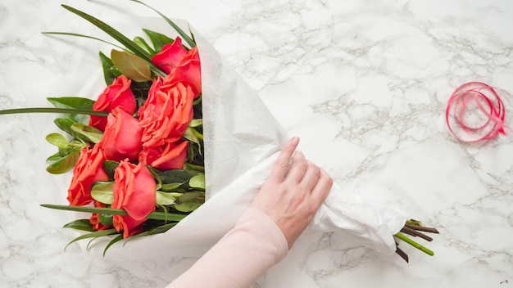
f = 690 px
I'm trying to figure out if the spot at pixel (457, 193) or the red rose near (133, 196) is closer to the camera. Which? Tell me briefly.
That's the red rose near (133, 196).
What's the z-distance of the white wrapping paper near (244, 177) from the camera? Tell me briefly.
0.988 m, roughly.
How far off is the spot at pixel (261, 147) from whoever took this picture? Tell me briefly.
It's 1.012 m away.
